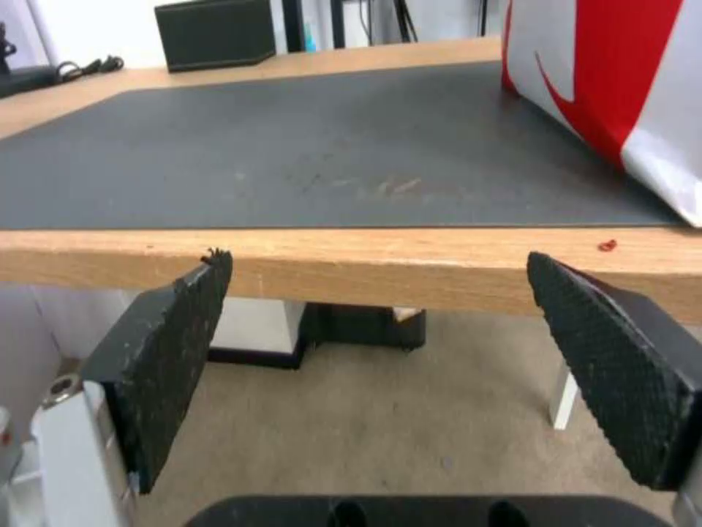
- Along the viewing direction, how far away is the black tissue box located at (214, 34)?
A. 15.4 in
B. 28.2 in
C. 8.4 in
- B. 28.2 in
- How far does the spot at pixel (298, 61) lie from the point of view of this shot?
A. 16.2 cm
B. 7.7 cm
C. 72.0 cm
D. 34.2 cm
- C. 72.0 cm
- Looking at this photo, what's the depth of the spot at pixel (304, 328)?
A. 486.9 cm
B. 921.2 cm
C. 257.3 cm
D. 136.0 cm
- D. 136.0 cm
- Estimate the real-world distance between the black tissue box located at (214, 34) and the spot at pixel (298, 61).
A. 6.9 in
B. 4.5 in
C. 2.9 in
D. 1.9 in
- A. 6.9 in
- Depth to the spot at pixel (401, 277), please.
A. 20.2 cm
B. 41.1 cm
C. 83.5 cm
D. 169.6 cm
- A. 20.2 cm
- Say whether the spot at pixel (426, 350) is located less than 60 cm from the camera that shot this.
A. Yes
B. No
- B. No
